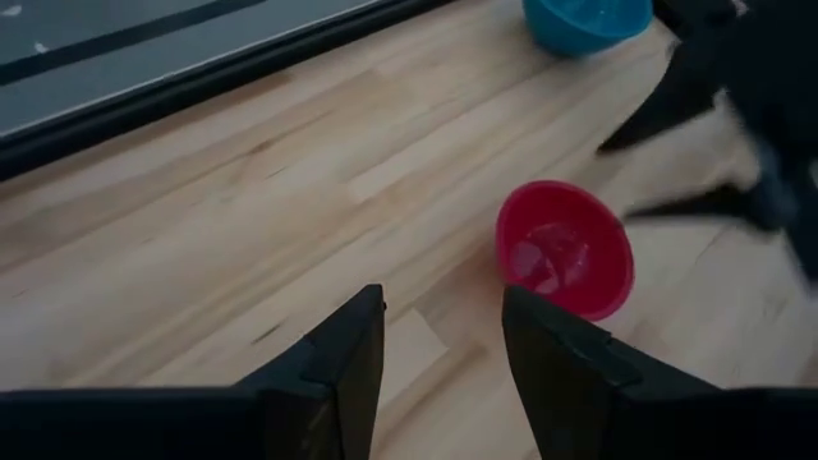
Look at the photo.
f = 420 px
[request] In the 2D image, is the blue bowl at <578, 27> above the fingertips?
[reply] yes
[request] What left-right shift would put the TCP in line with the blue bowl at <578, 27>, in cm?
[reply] 16 to the right
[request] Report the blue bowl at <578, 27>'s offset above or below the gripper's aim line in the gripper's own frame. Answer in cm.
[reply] 11 up
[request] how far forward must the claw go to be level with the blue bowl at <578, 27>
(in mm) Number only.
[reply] 382
